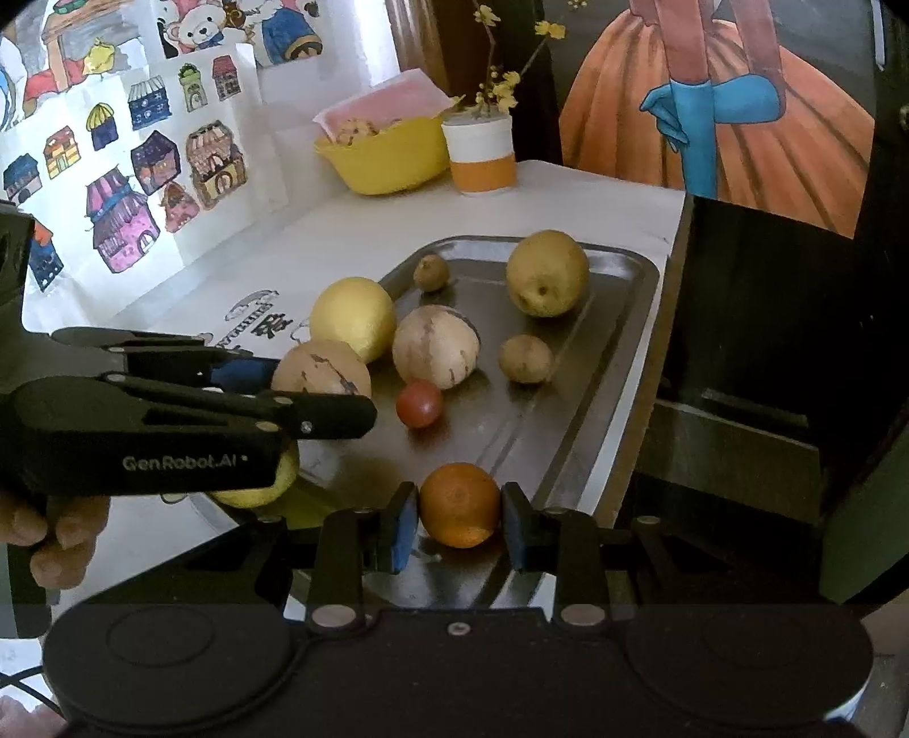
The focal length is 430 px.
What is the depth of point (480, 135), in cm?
41.6
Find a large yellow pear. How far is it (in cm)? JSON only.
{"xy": [547, 270], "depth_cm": 23.7}
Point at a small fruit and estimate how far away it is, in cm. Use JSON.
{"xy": [459, 498], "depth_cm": 13.6}
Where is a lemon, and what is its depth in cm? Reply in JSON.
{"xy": [257, 500], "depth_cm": 17.6}
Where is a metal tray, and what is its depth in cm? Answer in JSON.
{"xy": [541, 436], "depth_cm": 20.4}
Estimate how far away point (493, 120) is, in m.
0.405
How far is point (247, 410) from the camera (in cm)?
12.3
